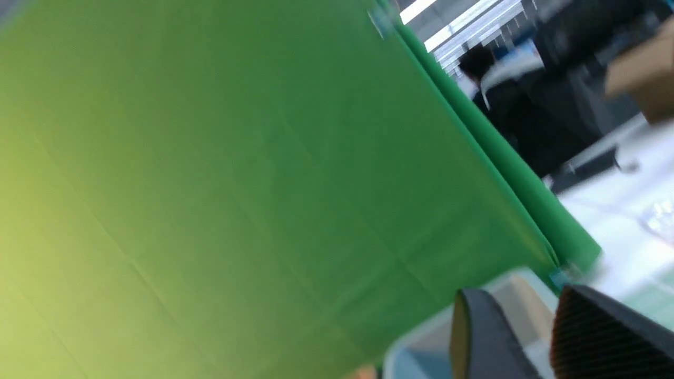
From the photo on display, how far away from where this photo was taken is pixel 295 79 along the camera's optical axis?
25.02 inches

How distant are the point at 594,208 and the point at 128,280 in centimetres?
82.3

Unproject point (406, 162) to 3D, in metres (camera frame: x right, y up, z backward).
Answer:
(0.079, 0.047, -0.638)

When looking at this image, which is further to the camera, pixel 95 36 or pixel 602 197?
pixel 602 197

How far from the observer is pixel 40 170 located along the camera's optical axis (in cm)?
69.9

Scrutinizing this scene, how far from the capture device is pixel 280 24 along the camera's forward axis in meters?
0.625

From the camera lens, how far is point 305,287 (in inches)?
26.92

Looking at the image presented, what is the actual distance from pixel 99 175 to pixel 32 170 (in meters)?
0.105

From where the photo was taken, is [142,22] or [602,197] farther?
[602,197]

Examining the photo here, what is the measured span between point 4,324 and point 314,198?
21.56 inches

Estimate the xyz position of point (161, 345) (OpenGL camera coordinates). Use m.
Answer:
(-0.280, -0.222, -0.725)

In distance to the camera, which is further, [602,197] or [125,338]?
[602,197]

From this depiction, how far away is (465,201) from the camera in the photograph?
0.638 metres

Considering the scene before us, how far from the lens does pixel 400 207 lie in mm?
649

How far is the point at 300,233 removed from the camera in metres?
0.671

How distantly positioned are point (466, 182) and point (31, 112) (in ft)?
2.027

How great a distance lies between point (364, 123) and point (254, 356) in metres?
0.379

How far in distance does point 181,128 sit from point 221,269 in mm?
208

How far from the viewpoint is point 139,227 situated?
697 millimetres

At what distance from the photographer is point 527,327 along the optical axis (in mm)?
615

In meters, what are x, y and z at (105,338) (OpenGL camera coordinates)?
(-0.371, -0.215, -0.736)
